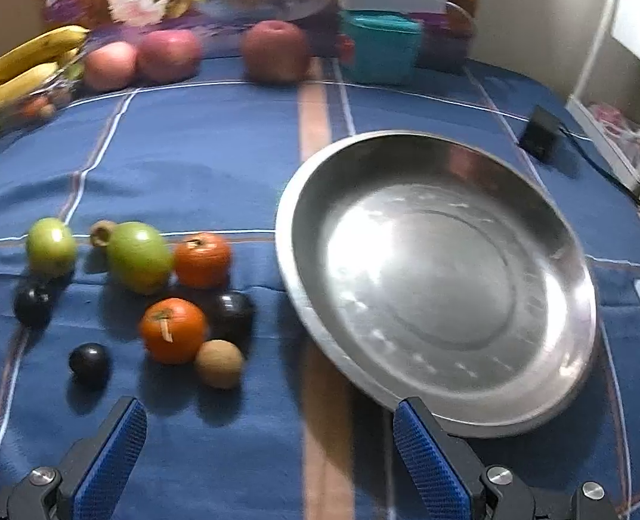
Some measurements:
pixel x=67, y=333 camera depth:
18.9 centimetres
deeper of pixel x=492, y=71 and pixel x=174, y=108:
Pixel x=492, y=71
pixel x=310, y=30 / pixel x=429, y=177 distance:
26.6 centimetres
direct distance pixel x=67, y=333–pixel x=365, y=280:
19.6 centimetres
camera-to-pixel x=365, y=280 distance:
23.2 centimetres
